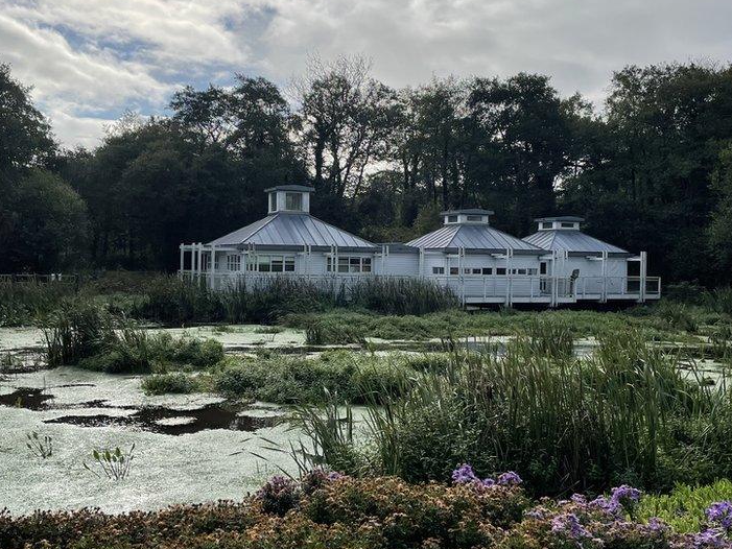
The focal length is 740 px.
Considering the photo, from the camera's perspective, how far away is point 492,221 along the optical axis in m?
45.4

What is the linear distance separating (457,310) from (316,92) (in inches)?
1109

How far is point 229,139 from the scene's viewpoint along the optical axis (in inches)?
1828

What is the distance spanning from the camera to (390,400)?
5.74 metres

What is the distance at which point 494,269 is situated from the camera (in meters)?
32.8

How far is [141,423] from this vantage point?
8.20m

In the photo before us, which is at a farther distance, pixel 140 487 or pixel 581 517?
pixel 140 487

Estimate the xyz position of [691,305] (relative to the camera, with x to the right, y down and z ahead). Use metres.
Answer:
(12.81, 1.21, 28.98)

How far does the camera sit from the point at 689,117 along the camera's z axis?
40.4 meters

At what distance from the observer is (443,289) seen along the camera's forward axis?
26402mm

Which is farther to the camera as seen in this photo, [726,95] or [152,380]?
[726,95]

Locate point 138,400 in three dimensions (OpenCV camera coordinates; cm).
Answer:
(-294, 162, 957)

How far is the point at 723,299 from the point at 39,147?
36.0 m

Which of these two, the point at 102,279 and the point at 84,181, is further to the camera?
the point at 84,181

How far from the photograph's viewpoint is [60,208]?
119ft

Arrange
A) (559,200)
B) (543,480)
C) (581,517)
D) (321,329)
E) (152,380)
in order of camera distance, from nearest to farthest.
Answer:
(581,517)
(543,480)
(152,380)
(321,329)
(559,200)

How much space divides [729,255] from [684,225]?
27.1 feet

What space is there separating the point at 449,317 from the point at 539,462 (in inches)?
631

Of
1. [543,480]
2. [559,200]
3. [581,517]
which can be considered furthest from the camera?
[559,200]

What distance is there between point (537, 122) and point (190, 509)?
43.0m

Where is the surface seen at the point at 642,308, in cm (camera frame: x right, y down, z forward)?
(1051, 129, 2803)

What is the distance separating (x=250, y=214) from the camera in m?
43.4

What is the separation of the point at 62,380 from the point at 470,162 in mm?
36467
